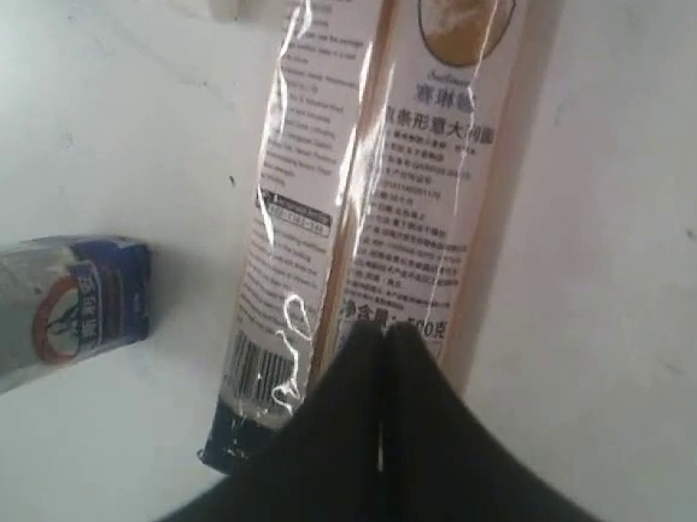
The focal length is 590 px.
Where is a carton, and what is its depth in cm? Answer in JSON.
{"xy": [72, 308], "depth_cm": 23.8}
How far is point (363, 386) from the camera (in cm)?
9.0
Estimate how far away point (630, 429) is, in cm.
21.1
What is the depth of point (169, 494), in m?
0.290
